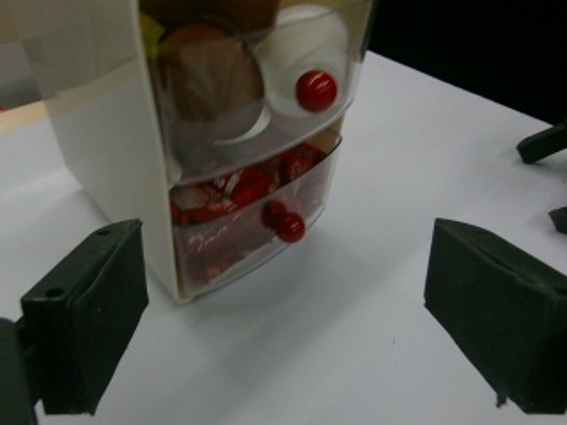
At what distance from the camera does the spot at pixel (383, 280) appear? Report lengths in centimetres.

26.7 cm

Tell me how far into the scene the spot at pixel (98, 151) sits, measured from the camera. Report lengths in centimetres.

19.8 cm

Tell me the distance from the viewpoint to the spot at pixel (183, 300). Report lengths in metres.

0.215 m

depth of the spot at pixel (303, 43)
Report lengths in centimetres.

16.5 cm

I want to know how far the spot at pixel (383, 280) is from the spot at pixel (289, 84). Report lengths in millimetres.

158 mm

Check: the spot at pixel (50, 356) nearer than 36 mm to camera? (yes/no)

No

